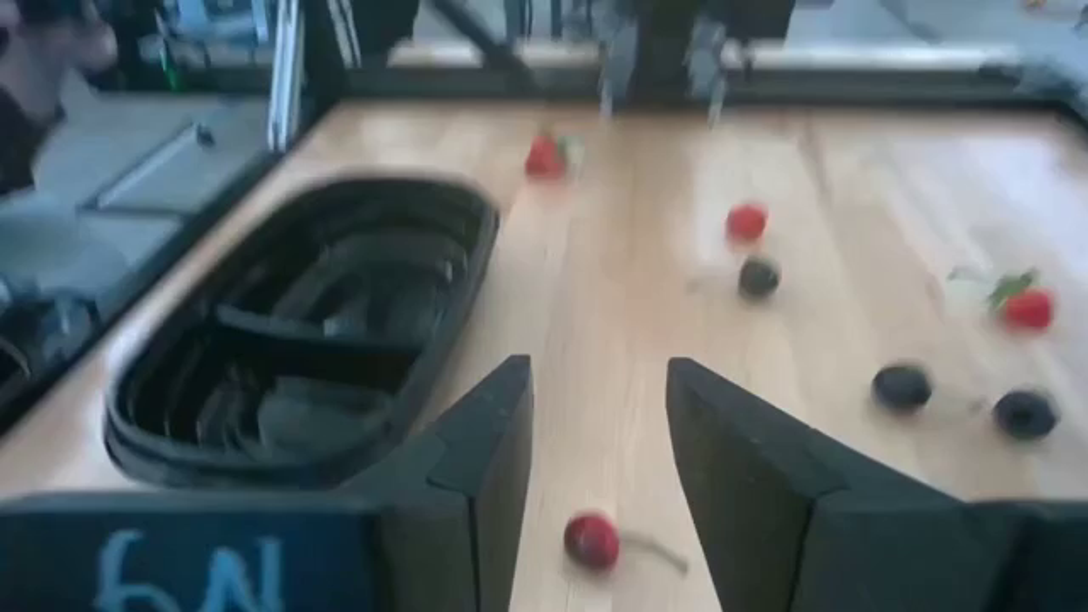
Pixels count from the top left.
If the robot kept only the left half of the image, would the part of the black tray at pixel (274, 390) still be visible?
yes
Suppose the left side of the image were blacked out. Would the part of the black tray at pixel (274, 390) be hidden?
yes
